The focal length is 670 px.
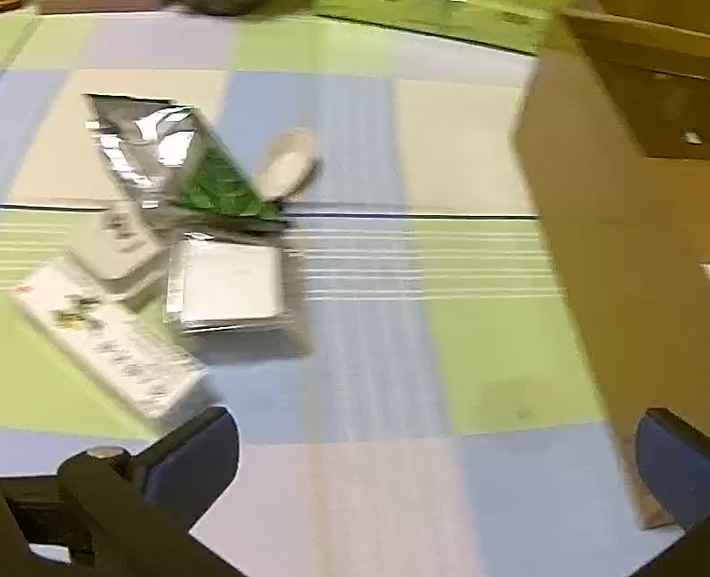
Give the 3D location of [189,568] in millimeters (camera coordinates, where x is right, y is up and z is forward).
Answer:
(-20, -32, 71)

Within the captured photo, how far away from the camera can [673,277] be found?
0.293 meters

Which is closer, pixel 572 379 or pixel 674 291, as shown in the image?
pixel 674 291

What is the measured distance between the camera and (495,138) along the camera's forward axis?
536 millimetres

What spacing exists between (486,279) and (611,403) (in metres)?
0.118

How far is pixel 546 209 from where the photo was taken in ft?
1.508

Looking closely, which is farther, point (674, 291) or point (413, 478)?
point (413, 478)

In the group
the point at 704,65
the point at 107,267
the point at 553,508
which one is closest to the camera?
the point at 553,508

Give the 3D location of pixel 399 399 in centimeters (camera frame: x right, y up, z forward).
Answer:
(2.4, -6.1, 36.6)

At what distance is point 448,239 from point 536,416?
144 mm

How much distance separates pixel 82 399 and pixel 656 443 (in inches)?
11.97

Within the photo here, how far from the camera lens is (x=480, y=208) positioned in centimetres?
47.9

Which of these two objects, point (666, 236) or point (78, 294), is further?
point (78, 294)

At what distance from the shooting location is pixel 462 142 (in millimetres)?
525

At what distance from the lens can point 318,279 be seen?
417 millimetres

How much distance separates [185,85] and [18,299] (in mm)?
260

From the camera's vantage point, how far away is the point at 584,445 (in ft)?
1.162

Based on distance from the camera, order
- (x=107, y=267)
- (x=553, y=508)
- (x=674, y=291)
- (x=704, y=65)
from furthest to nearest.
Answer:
(x=704, y=65) → (x=107, y=267) → (x=553, y=508) → (x=674, y=291)

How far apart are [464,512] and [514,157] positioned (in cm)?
30.6

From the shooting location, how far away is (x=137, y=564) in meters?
0.072

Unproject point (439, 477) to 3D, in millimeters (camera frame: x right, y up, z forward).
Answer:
(42, -98, 335)

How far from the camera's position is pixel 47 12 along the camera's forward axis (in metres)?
0.585

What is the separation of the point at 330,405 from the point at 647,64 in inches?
13.98
